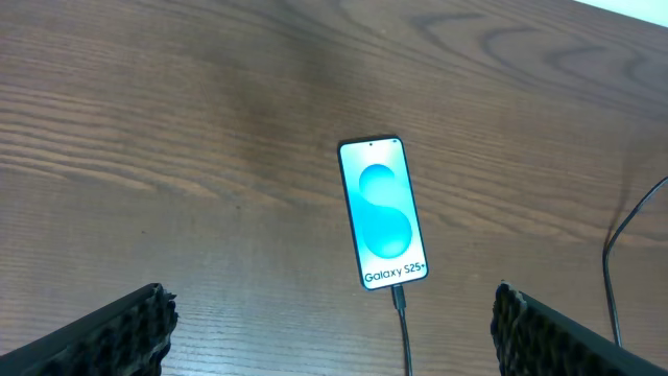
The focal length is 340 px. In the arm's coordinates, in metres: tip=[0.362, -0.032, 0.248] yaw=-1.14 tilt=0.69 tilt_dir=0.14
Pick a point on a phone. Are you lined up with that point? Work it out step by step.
Phone: at (390, 254)
Going straight down, the gripper lands at: (275, 271)
Offset right in the picture ≈ 0.119 m
Offset up in the picture ≈ 0.018 m
Picture right, in the arm's axes = (cos(yaw), sin(yaw)) = (cos(-1.14), sin(-1.14)) = (0.418, -0.909)
Picture up, in the arm's axes = (-sin(yaw), cos(yaw)) = (0.909, 0.418)
Move = offset right × picture right + offset up × picture up = 0.119 × (0.418, -0.909) + 0.018 × (0.909, 0.418) = (0.066, -0.101) m
New position = tip + move = (0.362, -0.032) + (0.066, -0.101) = (0.428, -0.133) m
Distance to move = √(0.066² + (-0.101)²) = 0.121 m
Lined up (within 0.02 m)? 0.121 ≥ 0.02, so no
